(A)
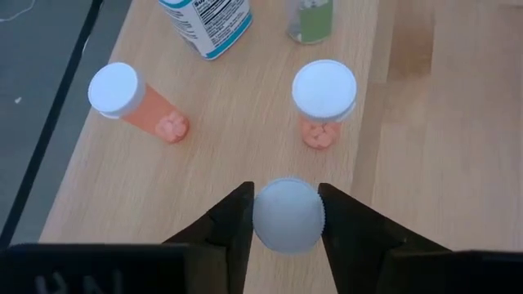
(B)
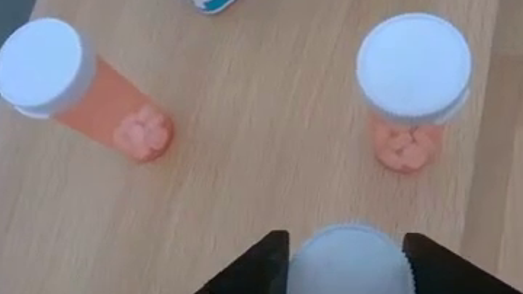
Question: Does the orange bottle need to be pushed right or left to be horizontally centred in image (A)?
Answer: right

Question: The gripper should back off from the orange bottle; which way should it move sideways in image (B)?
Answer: right

